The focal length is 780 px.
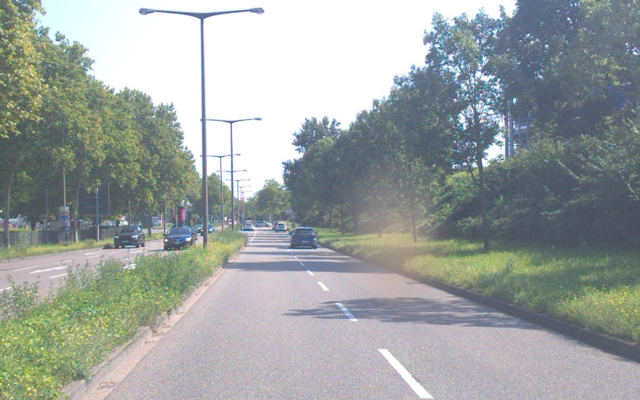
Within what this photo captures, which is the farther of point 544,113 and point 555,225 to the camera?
point 544,113

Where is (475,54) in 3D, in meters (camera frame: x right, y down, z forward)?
(5.75, -5.14, 29.27)

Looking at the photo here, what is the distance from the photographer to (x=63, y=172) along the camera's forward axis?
174 feet

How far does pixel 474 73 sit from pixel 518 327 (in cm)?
1861

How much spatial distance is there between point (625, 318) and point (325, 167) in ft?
215

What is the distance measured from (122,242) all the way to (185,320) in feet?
161

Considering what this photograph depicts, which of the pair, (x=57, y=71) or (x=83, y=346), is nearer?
(x=83, y=346)

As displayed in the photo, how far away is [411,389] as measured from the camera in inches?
294

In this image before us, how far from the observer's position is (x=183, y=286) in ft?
48.6

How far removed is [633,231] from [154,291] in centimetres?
1617

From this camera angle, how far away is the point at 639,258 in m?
20.7

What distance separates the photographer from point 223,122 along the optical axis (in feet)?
222

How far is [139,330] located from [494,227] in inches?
1202

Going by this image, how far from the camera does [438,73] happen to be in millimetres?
33165

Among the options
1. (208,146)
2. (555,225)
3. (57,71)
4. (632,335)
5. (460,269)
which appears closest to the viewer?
(632,335)

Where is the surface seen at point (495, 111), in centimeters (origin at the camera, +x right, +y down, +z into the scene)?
(717, -346, 3218)

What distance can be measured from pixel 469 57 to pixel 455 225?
1817 centimetres

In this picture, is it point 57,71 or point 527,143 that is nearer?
point 57,71

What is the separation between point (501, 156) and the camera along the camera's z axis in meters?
48.5

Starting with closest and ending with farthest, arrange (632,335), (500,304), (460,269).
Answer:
1. (632,335)
2. (500,304)
3. (460,269)

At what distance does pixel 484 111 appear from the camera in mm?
31149

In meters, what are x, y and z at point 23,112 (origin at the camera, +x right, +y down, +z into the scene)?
(-10.83, -3.06, 28.46)

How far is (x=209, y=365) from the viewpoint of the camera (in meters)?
8.62
